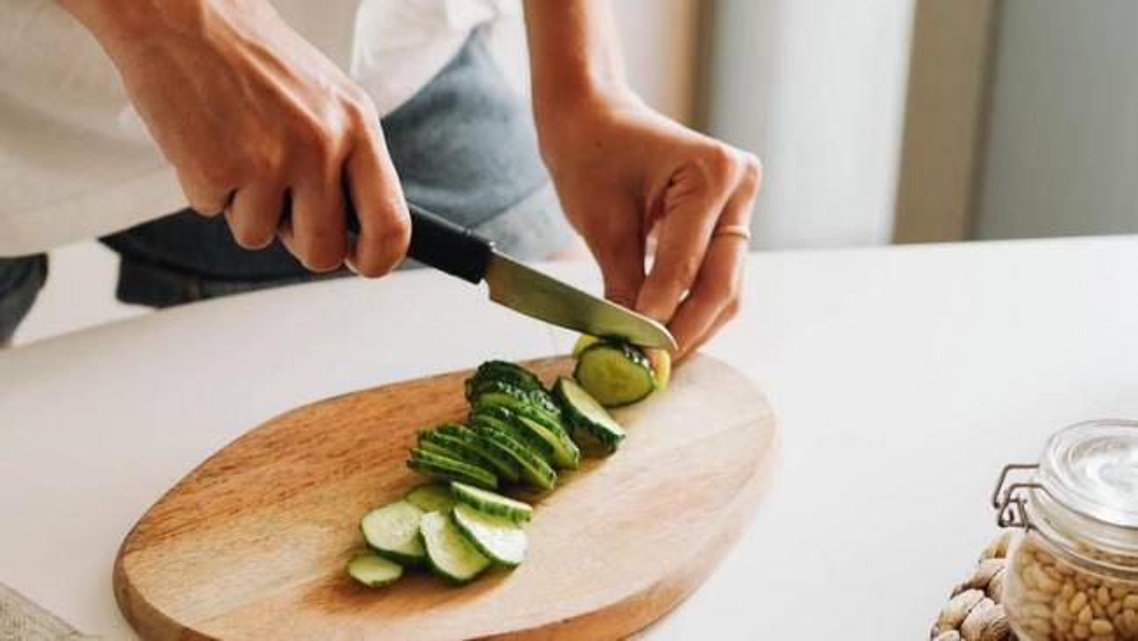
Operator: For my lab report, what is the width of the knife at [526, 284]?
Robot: Around 2.4 cm.
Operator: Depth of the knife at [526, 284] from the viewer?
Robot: Around 109.8 cm.
